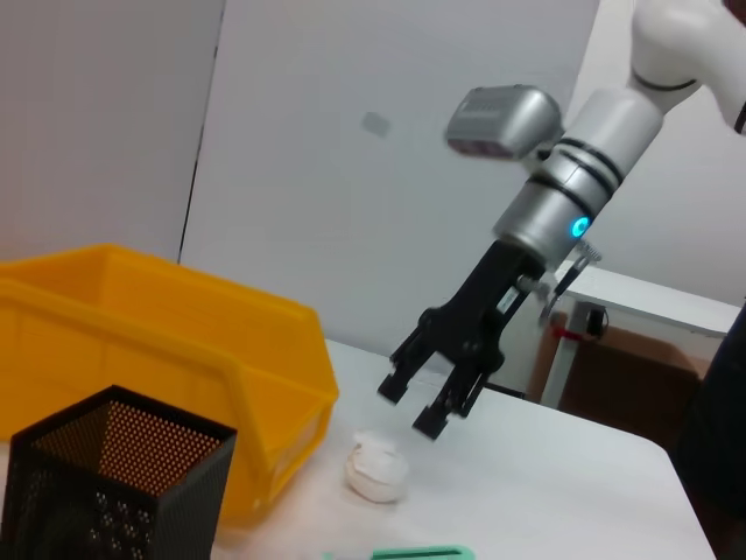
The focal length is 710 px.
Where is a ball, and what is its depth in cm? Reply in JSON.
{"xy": [374, 467], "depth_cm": 53.0}
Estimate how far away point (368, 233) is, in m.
0.837
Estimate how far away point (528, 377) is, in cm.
290.5
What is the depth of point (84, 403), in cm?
34.6
